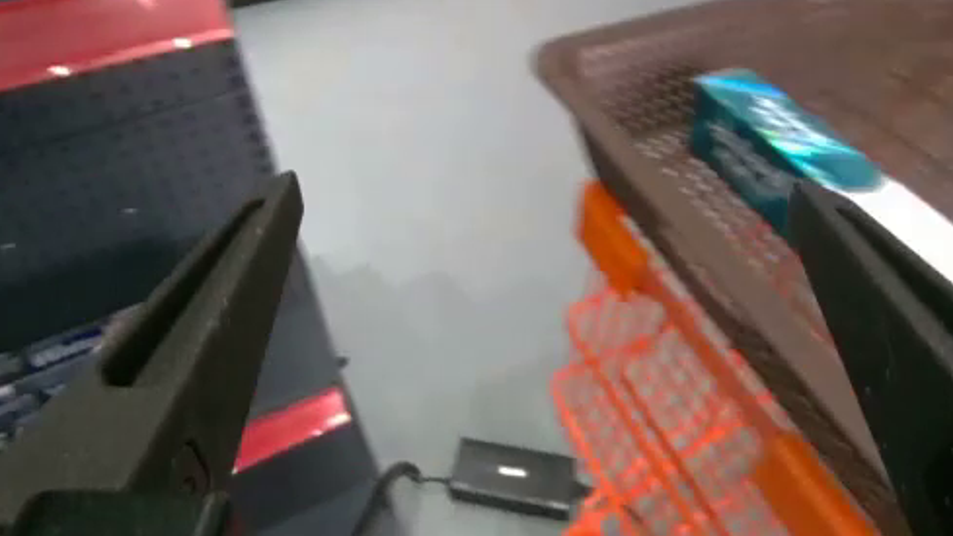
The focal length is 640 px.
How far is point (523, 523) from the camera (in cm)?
96.2
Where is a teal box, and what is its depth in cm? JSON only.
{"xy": [761, 139], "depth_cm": 40.5}
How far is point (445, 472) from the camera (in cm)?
103.1
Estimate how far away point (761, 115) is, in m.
0.417
